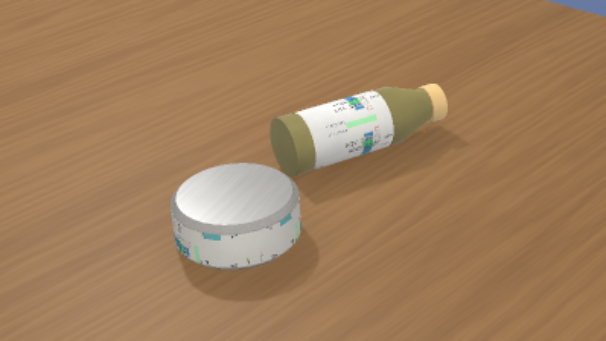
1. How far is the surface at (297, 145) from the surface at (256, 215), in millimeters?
Around 95 millimeters
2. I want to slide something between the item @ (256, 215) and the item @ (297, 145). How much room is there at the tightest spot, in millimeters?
Around 30 millimeters
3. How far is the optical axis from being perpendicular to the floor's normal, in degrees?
Around 31 deg
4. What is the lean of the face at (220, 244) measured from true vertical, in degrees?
Around 0 deg
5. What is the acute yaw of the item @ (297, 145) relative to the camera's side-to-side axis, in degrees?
Around 28 deg
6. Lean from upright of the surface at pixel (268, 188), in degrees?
Around 90 deg
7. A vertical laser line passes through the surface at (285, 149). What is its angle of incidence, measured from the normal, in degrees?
Around 90 deg
